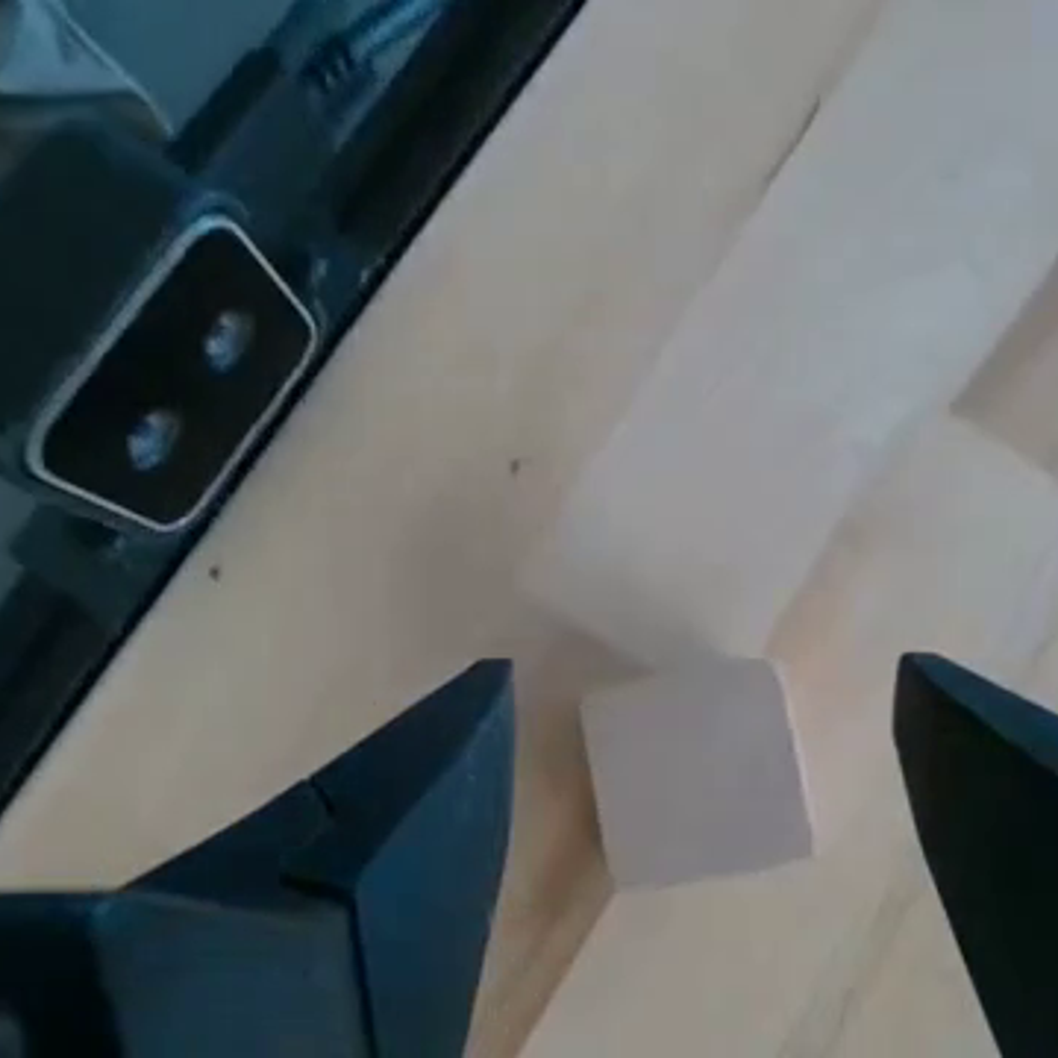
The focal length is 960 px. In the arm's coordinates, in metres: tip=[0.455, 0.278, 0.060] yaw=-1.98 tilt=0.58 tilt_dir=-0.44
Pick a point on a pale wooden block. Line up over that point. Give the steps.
Pale wooden block: pixel (703, 806)
Where the gripper would land: (686, 707)
Error right in the picture ≈ 0.002 m
Error up in the picture ≈ -0.014 m
Picture right, in the arm's axes = (cos(yaw), sin(yaw)) = (cos(-1.98), sin(-1.98)) = (-0.398, -0.917)
Picture up, in the arm's axes = (-sin(yaw), cos(yaw)) = (0.917, -0.398)
Move = error right * picture right + error up * picture up = 0.002 * (-0.398, -0.917) + (-0.014) * (0.917, -0.398) = (-0.014, 0.004) m
Target = tip + move = (0.455, 0.278) + (-0.014, 0.004) = (0.441, 0.282) m
Length of the move = sqrt((-0.014)^2 + 0.004^2) = 0.015 m
Lined up to begin with (within 0.02 m)? 0.015 < 0.02, so yes
